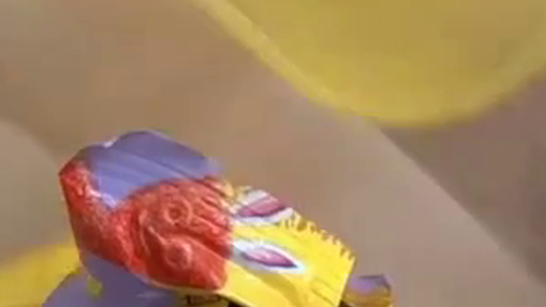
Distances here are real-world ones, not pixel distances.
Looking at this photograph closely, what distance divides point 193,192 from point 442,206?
0.075 meters

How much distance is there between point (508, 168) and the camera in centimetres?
14.2

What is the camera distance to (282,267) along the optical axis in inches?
3.48

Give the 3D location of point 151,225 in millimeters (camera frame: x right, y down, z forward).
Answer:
(-18, 10, 85)

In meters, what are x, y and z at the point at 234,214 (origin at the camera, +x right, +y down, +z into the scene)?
(-0.006, 0.009, 0.090)

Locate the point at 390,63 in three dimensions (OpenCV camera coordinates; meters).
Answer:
(0.025, -0.019, 0.131)

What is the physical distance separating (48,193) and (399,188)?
8.1cm

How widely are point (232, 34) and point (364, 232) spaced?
0.056 metres

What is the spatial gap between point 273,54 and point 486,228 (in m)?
0.068

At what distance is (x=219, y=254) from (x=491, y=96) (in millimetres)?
80

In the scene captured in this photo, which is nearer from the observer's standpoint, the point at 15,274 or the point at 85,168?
the point at 85,168

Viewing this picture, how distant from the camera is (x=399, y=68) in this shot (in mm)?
132

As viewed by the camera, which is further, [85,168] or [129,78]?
[129,78]

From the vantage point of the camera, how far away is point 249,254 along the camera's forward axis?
8.7cm

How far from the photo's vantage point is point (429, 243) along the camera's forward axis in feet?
0.484

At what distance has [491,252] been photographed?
0.491 feet

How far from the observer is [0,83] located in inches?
4.91

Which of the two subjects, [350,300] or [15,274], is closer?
[350,300]

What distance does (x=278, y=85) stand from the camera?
0.131 m

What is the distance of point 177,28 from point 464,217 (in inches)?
3.16

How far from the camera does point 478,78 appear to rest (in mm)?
134
